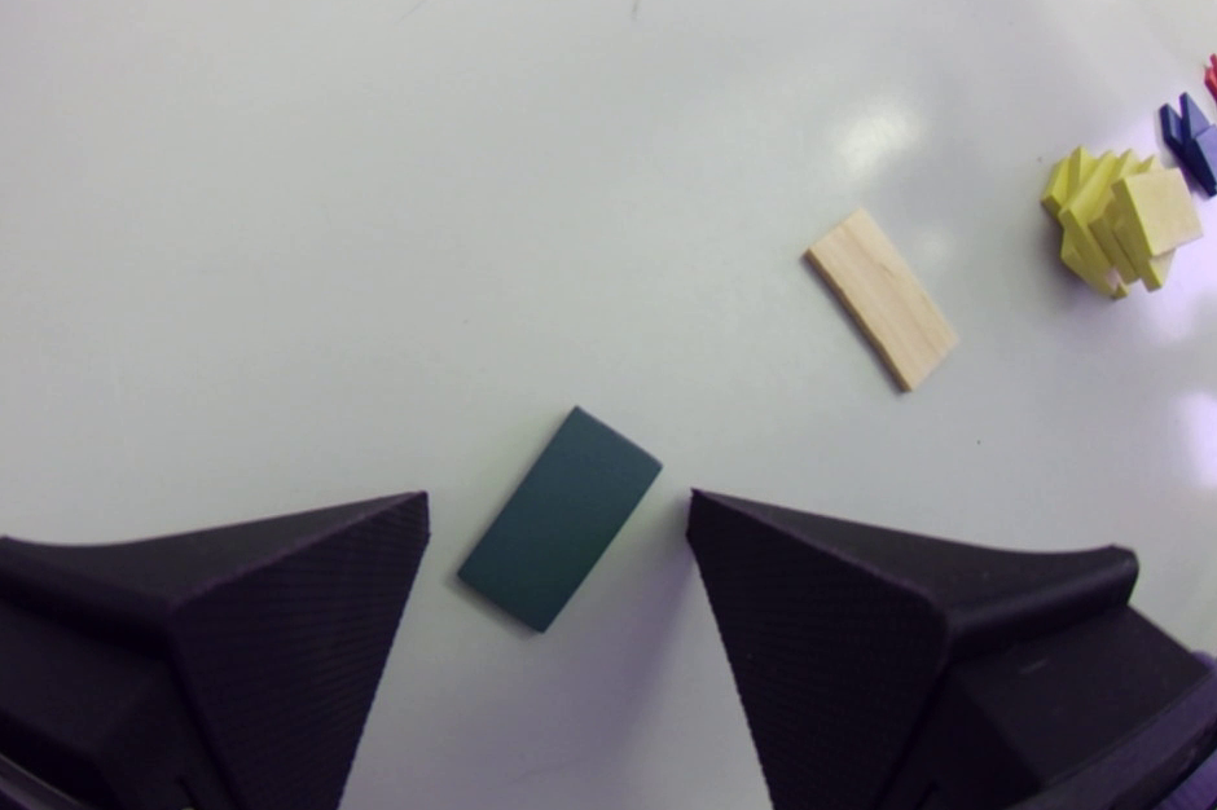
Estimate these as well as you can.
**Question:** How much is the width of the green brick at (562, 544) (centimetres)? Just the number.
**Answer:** 2.2

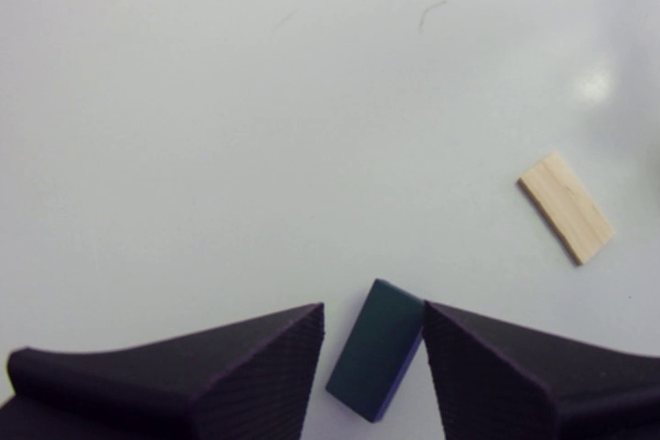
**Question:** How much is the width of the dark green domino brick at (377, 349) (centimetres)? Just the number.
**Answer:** 2.3

